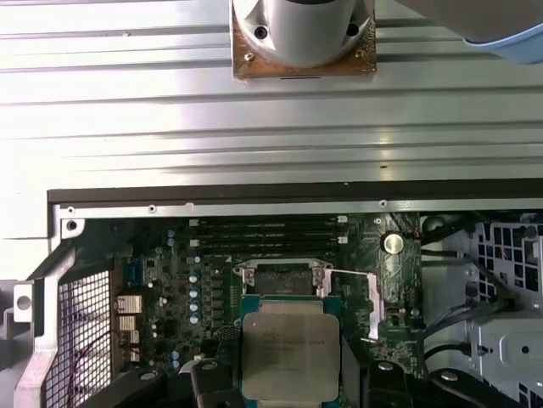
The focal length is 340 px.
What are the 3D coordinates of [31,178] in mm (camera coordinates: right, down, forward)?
(-269, -33, 376)

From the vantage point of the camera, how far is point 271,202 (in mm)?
200

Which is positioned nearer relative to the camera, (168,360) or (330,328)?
(330,328)

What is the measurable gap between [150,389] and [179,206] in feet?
0.39

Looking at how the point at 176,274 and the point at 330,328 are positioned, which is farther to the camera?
the point at 176,274

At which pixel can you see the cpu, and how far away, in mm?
[287,348], 148 mm

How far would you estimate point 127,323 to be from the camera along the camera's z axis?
0.32 m

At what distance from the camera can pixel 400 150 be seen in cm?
37.2

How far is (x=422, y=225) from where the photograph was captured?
0.36m

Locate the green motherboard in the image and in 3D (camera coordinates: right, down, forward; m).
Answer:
(169, 289), at (-0.104, 0.084, 0.346)

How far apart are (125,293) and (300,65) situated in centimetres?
29.4

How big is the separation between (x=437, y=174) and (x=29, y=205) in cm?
37.3

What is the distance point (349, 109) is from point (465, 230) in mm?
183

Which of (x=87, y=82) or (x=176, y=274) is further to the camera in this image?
(x=87, y=82)

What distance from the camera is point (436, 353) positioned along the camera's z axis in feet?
1.16

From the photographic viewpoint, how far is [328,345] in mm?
146

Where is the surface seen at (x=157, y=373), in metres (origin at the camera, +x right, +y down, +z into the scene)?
(-0.035, 0.051, 0.103)

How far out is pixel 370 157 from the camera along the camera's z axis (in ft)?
1.22

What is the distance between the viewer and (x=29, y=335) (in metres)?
0.36
